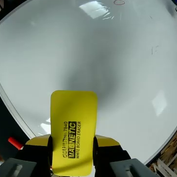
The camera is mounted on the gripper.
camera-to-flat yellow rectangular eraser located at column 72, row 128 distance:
9.1 cm
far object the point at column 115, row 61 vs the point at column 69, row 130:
The point at column 115, row 61
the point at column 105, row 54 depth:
19.1 cm
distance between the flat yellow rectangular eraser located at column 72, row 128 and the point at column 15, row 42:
21.2 cm
